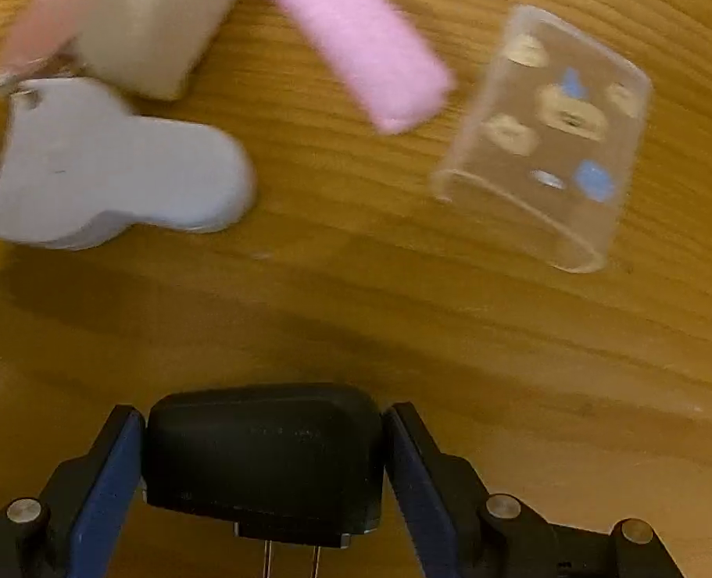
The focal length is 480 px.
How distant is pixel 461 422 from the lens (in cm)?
12.7

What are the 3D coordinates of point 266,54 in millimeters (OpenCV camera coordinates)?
(-25, -73, 134)

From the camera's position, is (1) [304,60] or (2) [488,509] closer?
(2) [488,509]

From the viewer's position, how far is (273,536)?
99 mm

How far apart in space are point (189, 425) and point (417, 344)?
62mm

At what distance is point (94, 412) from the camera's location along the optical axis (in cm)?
12.7

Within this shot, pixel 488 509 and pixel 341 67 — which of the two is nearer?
pixel 488 509

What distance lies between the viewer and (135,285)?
0.425ft

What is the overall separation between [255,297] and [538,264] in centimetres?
8.0

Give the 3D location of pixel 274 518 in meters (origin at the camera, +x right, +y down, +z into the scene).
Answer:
(-0.017, 0.052, 0.099)

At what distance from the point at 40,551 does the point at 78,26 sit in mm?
131

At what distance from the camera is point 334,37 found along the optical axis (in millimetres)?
113

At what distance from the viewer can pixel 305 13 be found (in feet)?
0.374

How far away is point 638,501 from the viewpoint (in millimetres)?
126

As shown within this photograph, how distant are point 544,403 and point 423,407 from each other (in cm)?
3.6

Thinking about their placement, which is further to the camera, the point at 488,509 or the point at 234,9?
the point at 234,9

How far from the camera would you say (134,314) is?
0.129 metres

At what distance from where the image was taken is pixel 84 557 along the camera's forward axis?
0.196 feet

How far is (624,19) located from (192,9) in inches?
5.84

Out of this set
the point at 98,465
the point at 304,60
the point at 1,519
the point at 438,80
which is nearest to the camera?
the point at 1,519

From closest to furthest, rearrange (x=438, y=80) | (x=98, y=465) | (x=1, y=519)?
(x=1, y=519)
(x=98, y=465)
(x=438, y=80)

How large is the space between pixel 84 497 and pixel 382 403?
0.080m

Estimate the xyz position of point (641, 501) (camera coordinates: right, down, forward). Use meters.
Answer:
(0.096, 0.066, 0.126)
